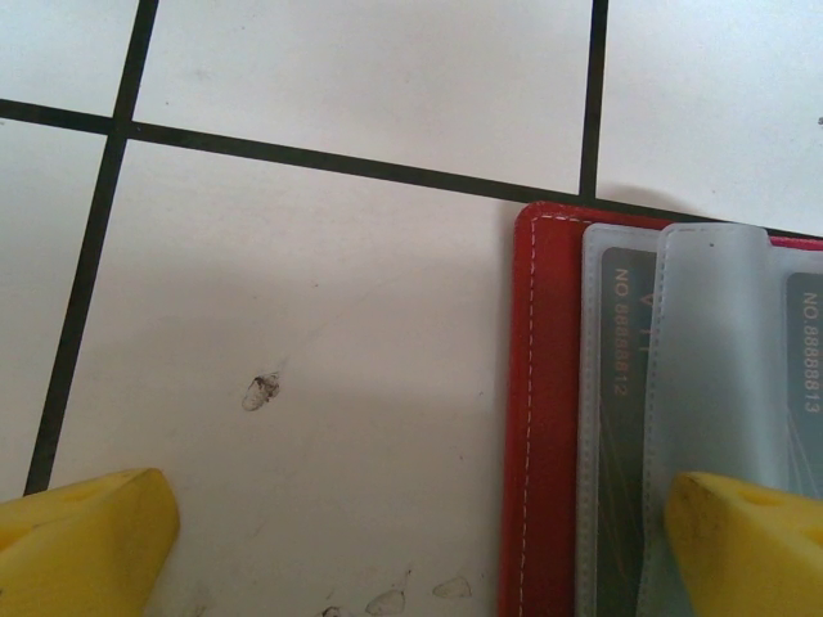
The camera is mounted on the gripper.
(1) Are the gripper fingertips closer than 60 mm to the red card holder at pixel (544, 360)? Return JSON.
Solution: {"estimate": true}
